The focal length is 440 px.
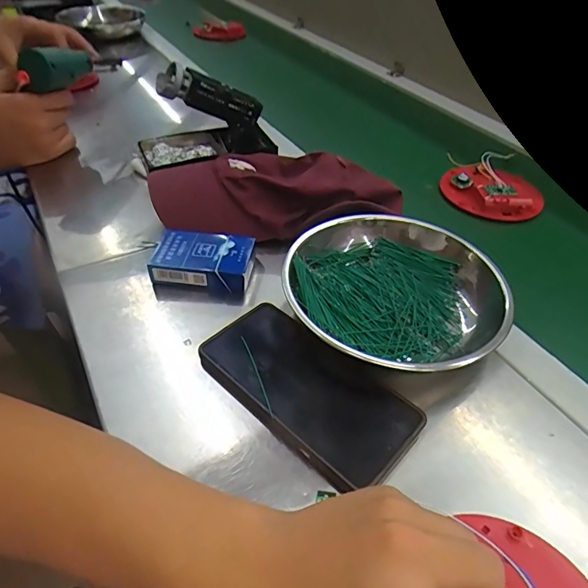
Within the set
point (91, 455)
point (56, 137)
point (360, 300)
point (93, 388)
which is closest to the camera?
point (91, 455)

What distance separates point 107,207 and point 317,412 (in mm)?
512

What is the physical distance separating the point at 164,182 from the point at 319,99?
3.283 ft

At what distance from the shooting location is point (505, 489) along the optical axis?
285 mm

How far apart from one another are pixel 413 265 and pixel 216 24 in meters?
0.927

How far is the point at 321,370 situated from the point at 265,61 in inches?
43.77

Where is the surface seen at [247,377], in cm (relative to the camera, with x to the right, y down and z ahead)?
(-3.5, 6.2, 32.5)

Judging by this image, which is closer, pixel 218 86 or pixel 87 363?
pixel 87 363

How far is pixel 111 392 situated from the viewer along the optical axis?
0.327 metres

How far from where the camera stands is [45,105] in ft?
1.808

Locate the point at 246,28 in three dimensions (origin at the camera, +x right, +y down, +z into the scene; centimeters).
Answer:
(-11.8, -66.0, 108.9)

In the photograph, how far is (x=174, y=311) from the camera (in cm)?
39.1

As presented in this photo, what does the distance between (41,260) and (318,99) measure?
94.2cm

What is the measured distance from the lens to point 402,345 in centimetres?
35.1

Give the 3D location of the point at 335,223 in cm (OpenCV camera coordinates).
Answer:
(4.1, -7.0, 43.5)

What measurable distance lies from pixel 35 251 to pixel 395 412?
0.657 meters

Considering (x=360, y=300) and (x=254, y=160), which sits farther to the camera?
(x=254, y=160)

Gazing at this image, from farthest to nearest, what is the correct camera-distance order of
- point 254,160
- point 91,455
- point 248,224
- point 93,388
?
point 254,160
point 248,224
point 93,388
point 91,455

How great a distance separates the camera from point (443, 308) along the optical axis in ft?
1.307

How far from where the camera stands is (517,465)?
29.6 cm

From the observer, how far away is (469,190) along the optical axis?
0.553m

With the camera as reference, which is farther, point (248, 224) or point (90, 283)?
point (248, 224)

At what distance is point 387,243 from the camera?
0.447 m
